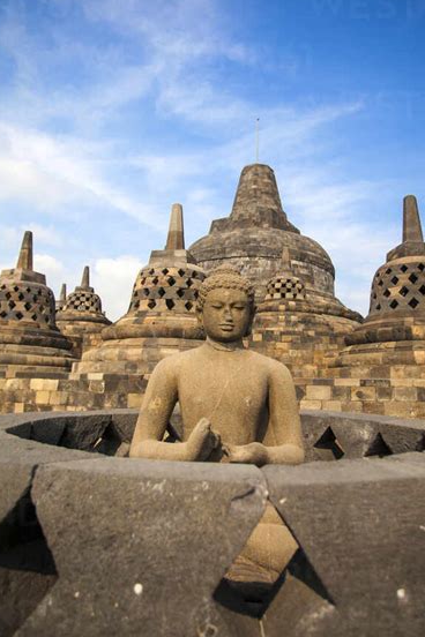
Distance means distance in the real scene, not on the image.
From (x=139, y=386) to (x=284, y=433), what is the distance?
14.1ft

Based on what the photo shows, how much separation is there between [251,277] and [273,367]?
18.8 metres

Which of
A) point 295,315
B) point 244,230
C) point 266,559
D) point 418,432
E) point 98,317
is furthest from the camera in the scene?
point 244,230

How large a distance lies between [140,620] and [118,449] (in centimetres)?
223

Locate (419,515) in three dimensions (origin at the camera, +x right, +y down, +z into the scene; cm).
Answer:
(62, 58, 131)

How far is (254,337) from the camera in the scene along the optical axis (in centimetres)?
1348

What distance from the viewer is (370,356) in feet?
24.8

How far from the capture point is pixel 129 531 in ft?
4.18

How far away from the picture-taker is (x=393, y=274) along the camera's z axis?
840cm

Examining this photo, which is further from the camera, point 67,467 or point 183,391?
point 183,391

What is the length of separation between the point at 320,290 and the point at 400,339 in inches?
565

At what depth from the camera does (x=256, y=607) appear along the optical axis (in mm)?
1600

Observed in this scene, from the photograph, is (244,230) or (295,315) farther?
(244,230)

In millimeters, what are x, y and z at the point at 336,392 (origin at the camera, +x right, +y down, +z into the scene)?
(1778, 1055, 6211)

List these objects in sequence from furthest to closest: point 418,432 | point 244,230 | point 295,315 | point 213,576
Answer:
point 244,230 → point 295,315 → point 418,432 → point 213,576

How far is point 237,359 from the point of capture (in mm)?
2367

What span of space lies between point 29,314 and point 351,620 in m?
10.4

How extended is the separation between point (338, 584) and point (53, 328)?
10502 mm

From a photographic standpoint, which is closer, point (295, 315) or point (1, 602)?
point (1, 602)

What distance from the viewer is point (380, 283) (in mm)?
8559

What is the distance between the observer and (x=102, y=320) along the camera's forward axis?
18011mm

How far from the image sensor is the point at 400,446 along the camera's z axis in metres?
2.85

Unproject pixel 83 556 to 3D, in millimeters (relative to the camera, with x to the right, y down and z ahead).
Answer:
(-356, 662, 1286)
